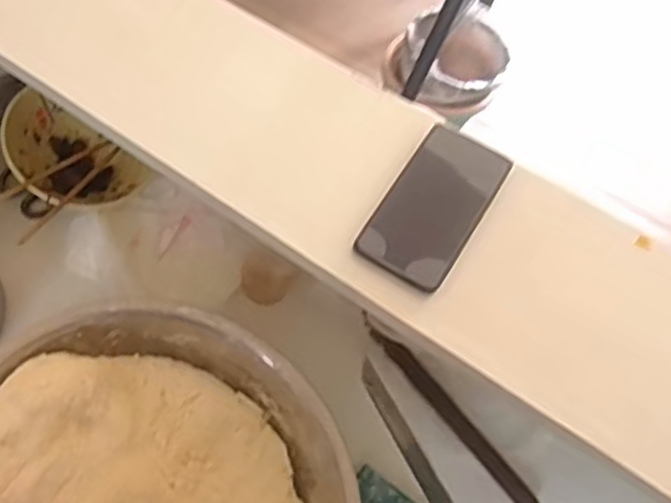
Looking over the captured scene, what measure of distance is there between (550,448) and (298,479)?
267 millimetres

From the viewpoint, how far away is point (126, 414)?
0.666 metres

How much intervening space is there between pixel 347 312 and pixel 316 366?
69 mm

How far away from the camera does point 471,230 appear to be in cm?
63.8

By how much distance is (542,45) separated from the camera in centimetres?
224.1

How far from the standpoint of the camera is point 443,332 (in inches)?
24.00

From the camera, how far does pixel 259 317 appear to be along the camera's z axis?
81.6cm

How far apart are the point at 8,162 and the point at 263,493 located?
0.463 m

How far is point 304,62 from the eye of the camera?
28.59 inches

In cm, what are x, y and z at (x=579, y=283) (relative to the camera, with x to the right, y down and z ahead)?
(19.5, 2.7, 67.8)

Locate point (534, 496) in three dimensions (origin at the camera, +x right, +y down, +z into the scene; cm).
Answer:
(18.4, 24.3, 78.3)

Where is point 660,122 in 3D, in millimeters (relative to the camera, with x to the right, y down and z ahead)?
(809, -338, 2148)

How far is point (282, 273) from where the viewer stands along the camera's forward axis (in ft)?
2.544

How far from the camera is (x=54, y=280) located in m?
0.799

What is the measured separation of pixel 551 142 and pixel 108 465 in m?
1.744

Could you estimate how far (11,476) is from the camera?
600 mm
